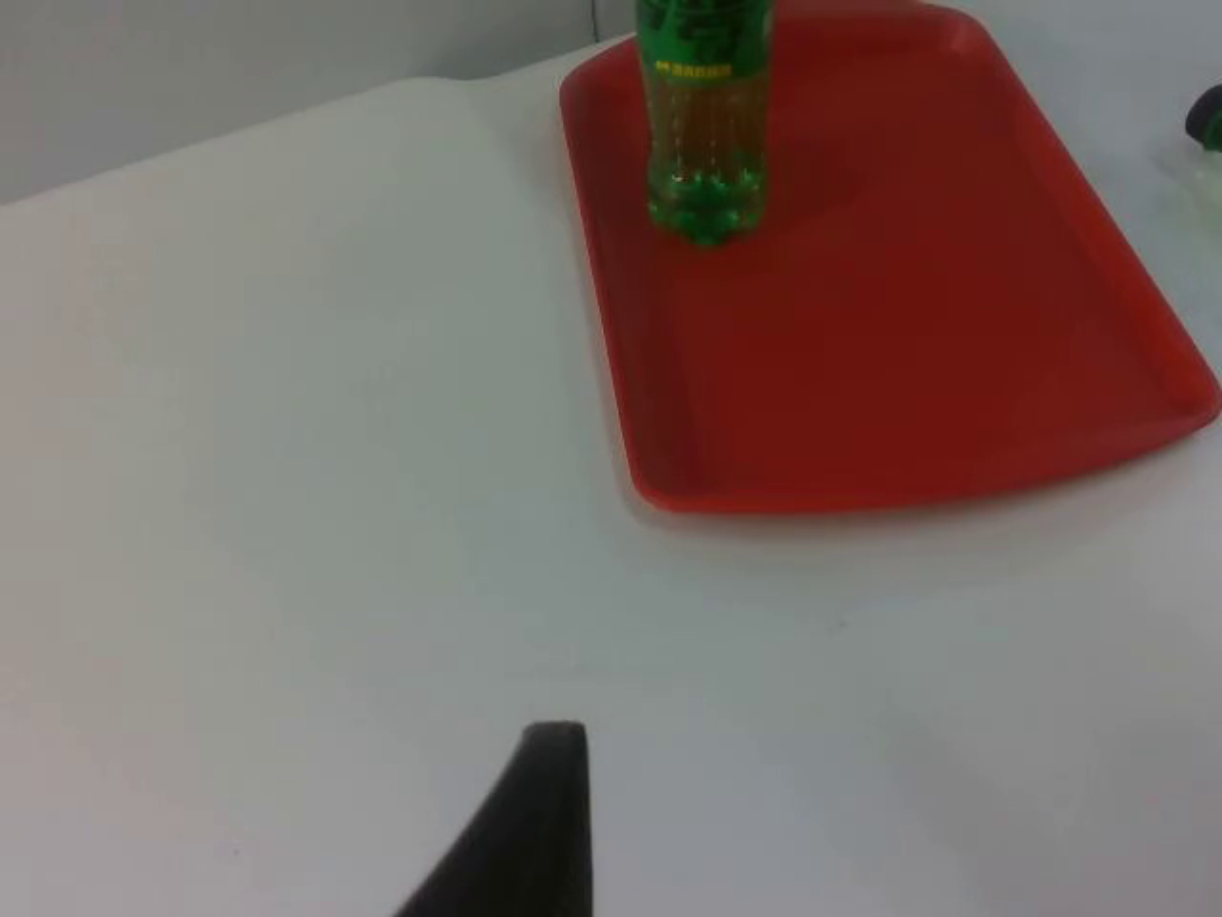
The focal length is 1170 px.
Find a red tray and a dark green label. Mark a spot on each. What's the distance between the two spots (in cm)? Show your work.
Red tray: at (940, 325), depth ≈ 56.0 cm
Dark green label: at (694, 39), depth ≈ 51.8 cm
Gap across the image ≈ 17.0 cm
Depth gap = 56.0 − 51.8 = 4.2 cm
Straight-line distance = √(gap across the image² + depth gap²) = √(17.0² + 4.2²) = 17.5 cm
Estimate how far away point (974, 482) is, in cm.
48.5
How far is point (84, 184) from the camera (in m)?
0.694
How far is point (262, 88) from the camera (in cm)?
70.6
